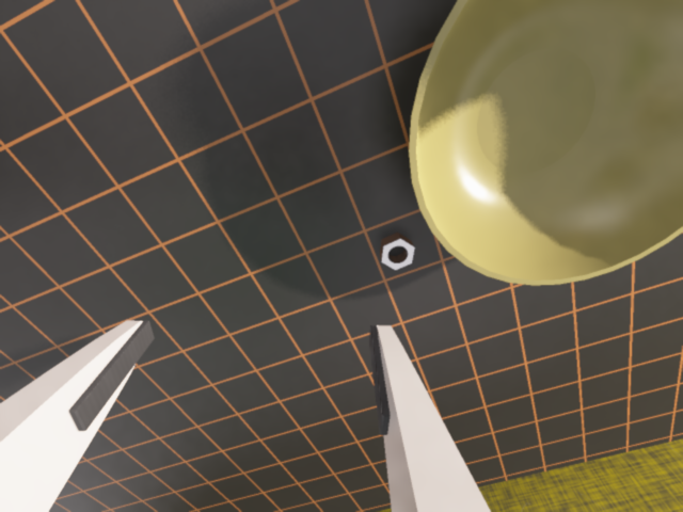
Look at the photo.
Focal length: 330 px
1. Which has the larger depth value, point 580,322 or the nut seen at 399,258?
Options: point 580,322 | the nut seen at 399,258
point 580,322
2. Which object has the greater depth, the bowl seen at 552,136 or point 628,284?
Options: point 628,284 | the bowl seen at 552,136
point 628,284
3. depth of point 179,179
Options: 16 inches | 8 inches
8 inches
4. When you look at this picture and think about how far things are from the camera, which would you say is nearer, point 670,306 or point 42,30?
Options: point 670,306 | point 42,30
point 42,30
